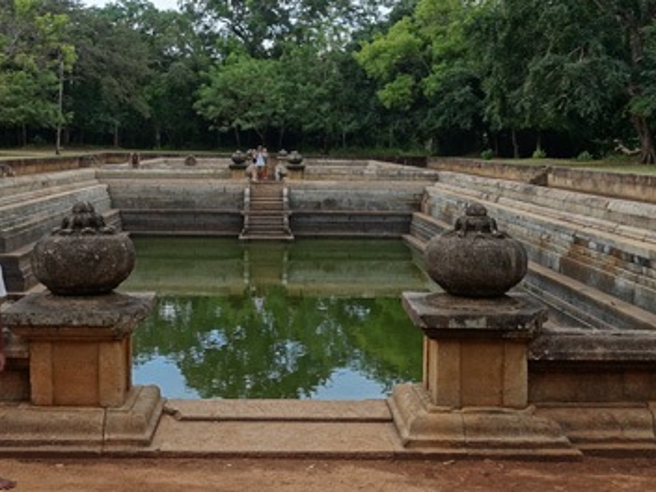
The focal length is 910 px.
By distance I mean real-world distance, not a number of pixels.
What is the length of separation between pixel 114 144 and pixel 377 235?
36865 mm

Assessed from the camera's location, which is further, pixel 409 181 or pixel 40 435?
pixel 409 181

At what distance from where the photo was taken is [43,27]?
41762 millimetres

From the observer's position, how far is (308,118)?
51.6 meters

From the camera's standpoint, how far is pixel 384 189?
25.0 meters

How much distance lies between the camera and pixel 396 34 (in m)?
47.9

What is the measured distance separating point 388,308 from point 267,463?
9.53m

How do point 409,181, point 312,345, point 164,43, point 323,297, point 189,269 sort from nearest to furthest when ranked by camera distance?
1. point 312,345
2. point 323,297
3. point 189,269
4. point 409,181
5. point 164,43

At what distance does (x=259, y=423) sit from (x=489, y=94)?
104 feet

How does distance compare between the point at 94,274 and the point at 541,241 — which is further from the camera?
the point at 541,241

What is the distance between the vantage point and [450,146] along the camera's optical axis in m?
51.0

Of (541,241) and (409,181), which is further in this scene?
(409,181)

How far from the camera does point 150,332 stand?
11885 mm

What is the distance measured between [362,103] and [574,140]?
13.2m

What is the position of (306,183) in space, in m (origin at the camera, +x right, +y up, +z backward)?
(-0.61, 1.75, -25.66)

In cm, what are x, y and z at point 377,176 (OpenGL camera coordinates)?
(146, 208, -2732)

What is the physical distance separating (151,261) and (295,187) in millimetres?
7059

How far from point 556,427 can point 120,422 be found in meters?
2.29

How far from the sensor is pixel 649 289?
11764mm

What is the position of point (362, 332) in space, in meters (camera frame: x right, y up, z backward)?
(0.46, -1.17, -12.39)

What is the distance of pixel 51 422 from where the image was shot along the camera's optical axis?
4.71 metres

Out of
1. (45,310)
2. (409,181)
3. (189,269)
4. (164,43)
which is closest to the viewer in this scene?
(45,310)

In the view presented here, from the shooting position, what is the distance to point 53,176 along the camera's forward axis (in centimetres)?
2223
